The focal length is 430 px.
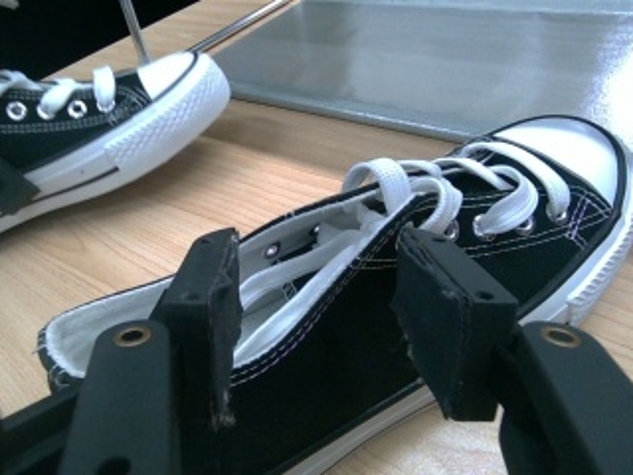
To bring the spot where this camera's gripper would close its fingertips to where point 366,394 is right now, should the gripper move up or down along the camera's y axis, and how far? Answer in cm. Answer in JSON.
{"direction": "down", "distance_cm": 4.2}

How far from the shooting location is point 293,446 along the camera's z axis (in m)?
0.13

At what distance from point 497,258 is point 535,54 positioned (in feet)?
0.89

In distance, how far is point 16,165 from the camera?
225 mm

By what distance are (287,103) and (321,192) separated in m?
0.11

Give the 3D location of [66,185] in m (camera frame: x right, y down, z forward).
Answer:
(-0.147, -0.031, 0.241)

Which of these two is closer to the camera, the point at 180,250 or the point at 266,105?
the point at 180,250

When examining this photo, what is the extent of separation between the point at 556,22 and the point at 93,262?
0.42 metres

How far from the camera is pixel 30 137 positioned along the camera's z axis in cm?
22.2

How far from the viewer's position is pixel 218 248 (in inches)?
3.56

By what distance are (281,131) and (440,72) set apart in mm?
139

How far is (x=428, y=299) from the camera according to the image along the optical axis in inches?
3.39

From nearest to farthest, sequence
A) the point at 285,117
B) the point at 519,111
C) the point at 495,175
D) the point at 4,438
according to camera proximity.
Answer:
the point at 4,438 < the point at 495,175 < the point at 519,111 < the point at 285,117

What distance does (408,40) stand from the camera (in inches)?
15.90

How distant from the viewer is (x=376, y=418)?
138 millimetres

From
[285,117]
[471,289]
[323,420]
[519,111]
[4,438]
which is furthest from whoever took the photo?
[285,117]

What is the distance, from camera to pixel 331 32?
44.1 cm

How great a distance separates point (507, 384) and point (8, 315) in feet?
0.80

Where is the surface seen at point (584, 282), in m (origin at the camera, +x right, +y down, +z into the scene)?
(0.098, 0.016, 0.165)

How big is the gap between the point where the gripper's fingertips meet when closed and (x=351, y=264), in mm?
15

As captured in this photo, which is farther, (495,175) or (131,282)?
(131,282)

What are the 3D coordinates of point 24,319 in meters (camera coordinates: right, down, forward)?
(-0.154, 0.043, 0.214)

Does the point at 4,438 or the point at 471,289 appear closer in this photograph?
the point at 4,438

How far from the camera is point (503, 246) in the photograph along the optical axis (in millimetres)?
161

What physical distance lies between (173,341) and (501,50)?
0.39 m

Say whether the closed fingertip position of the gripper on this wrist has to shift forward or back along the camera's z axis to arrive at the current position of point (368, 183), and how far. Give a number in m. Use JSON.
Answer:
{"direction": "forward", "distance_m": 0.031}

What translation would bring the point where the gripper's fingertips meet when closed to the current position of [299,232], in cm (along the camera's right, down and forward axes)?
(-0.6, -0.8, 3.3)
